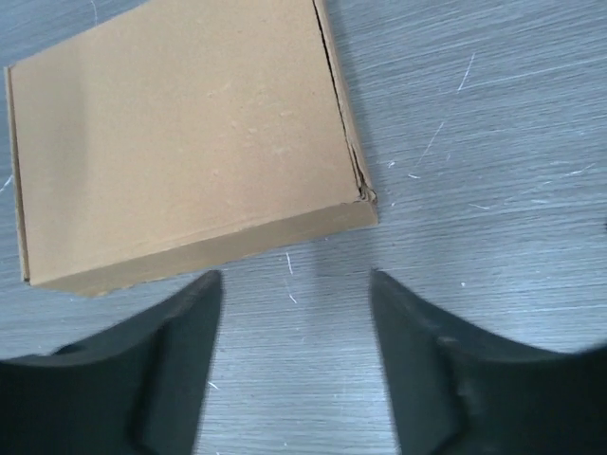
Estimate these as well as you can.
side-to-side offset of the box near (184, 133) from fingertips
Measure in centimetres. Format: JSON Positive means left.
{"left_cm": 7.4}

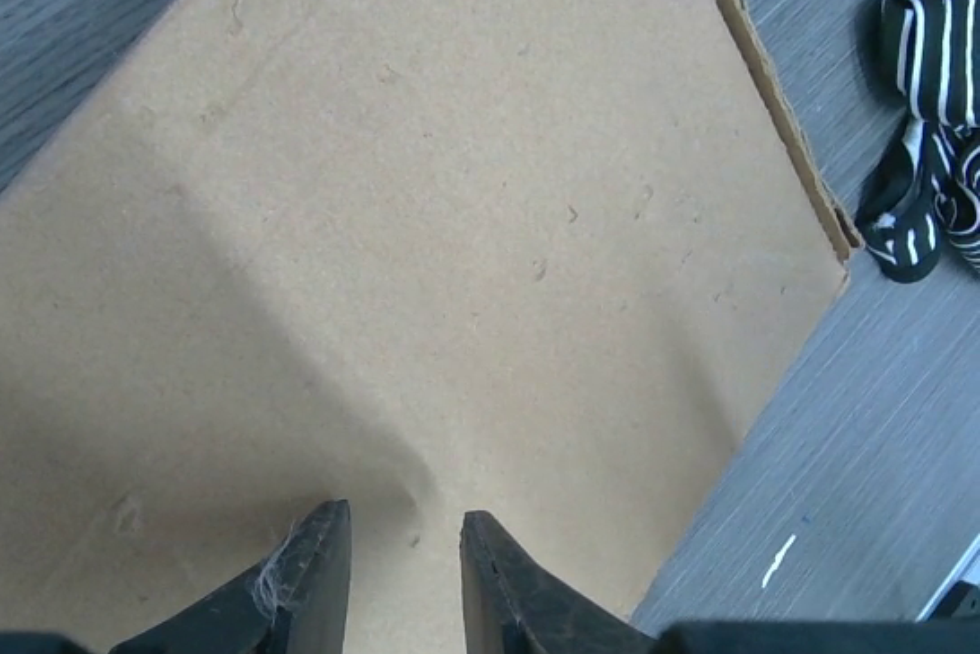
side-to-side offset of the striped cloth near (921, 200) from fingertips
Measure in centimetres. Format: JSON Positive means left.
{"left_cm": -23.2}

